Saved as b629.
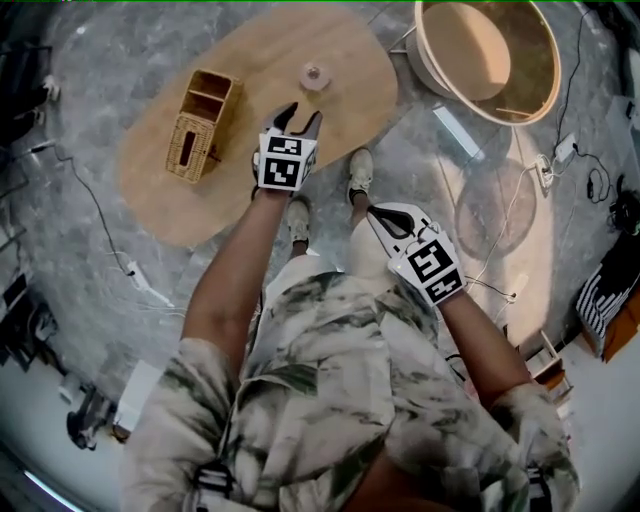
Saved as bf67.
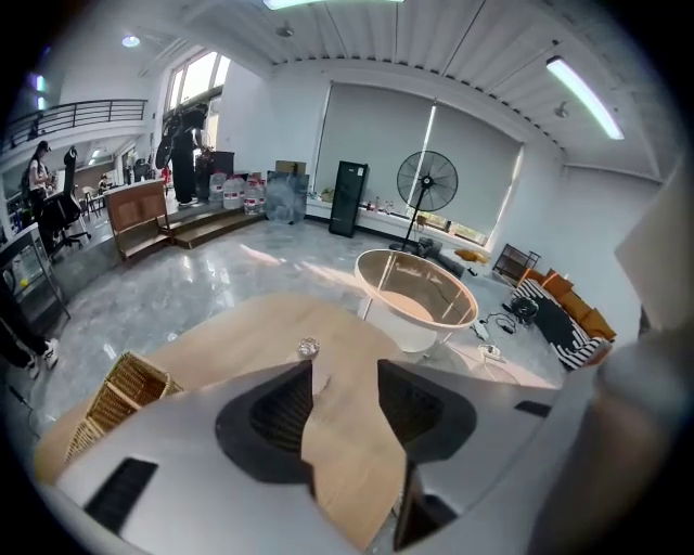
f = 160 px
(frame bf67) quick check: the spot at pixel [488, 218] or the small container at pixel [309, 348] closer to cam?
The small container at pixel [309, 348].
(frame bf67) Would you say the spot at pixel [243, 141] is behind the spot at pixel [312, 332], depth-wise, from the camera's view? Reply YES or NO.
YES.
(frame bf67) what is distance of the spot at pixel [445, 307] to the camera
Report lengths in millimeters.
About 864 millimetres.
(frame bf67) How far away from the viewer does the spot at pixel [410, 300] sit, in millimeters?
About 1050 millimetres.
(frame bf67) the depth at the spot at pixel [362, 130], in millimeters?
About 2328 millimetres.
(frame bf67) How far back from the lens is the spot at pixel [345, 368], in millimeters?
About 329 millimetres.
